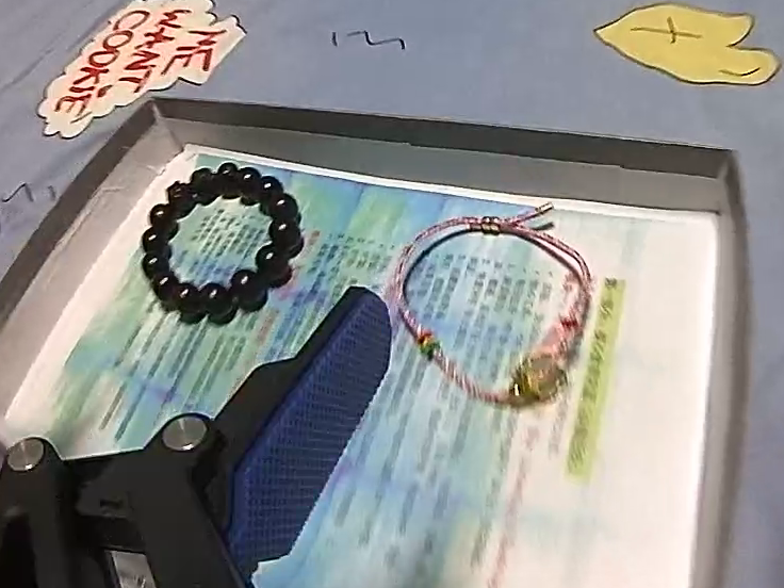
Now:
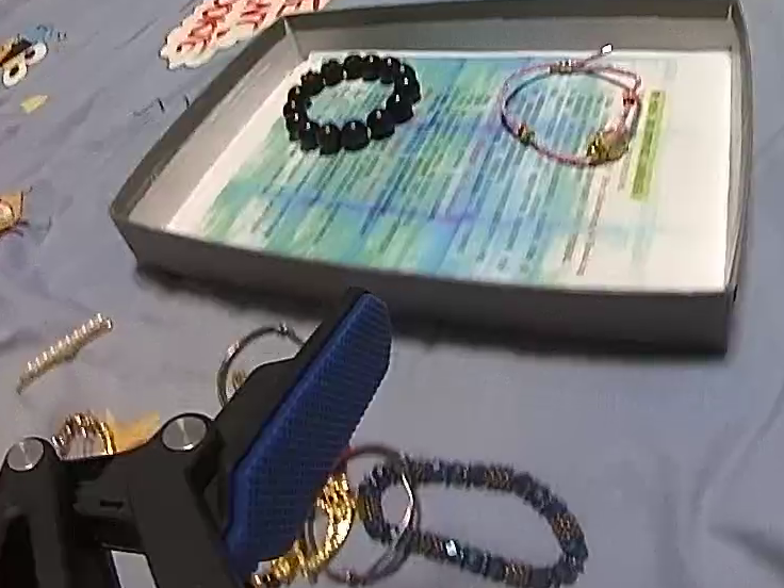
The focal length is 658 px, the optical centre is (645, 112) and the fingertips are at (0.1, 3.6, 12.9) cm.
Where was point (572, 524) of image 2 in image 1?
out of view
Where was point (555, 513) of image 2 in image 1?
out of view
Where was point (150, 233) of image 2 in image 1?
out of view
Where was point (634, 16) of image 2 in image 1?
[589, 162]
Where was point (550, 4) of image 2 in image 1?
[480, 135]
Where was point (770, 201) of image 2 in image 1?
[763, 489]
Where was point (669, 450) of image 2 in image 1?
out of view
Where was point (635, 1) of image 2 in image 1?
[592, 143]
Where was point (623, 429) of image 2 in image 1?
out of view
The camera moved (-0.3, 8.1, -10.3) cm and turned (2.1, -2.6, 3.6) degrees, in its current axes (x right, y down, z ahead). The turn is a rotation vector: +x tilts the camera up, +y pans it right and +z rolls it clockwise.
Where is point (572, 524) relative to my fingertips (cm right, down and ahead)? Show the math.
Match in image 1: out of view, so can't triangulate
Depth by eye ≈ 16.6 cm
Right of the camera ≈ -2.2 cm
Down from the camera ≈ 12.2 cm
From the fingertips = (right, down, depth) - fingertips = (-2.2, 12.2, 16.6) - (0.1, 3.6, 12.9) = (-2.3, 8.6, 3.7) cm
If I closed now, would that point be between the fingertips? no
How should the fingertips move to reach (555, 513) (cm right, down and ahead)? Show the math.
Match in image 1: out of view, so can't triangulate
Depth by eye ≈ 16.9 cm
Right of the camera ≈ -2.7 cm
Down from the camera ≈ 12.0 cm
From the fingertips = (right, down, depth) - fingertips = (-2.7, 12.0, 16.9) - (0.1, 3.6, 12.9) = (-2.8, 8.4, 4.0) cm
If I closed now, would that point be between the fingertips? no
